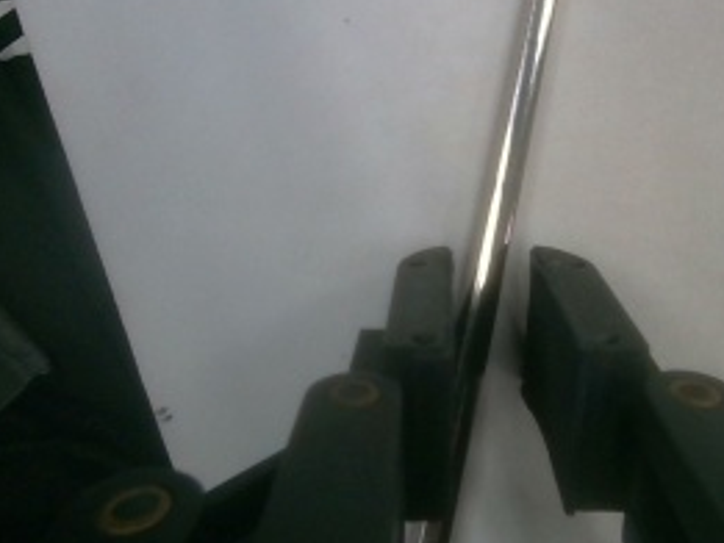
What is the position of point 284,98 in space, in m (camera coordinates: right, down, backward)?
(-0.014, -0.033, -0.115)

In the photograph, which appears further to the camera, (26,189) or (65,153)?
(26,189)

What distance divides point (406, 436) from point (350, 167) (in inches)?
2.20

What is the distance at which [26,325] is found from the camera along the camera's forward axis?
19.2 centimetres

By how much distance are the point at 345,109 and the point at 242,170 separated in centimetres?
2.2

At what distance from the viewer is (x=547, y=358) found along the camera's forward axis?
0.259 ft

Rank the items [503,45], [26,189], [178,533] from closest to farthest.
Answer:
[178,533]
[503,45]
[26,189]

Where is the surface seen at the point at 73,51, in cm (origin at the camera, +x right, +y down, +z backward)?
(-5.5, -4.2, -12.1)

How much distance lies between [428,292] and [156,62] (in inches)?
2.90

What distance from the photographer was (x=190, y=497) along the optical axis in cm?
6.0

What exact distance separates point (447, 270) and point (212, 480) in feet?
0.204

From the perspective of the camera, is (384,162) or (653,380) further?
(384,162)

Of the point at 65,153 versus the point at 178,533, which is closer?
the point at 178,533

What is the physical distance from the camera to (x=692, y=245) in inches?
4.07

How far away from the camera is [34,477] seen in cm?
19.6

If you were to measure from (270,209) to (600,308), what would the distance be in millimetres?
65

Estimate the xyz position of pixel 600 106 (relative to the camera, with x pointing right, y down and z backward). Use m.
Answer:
(0.044, -0.030, -0.106)

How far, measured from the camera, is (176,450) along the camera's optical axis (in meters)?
0.119

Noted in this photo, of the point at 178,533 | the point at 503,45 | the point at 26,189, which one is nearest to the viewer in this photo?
the point at 178,533

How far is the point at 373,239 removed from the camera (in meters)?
0.113

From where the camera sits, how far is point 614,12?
0.345 feet

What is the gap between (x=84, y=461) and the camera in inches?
7.74

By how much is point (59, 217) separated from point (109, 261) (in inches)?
3.23
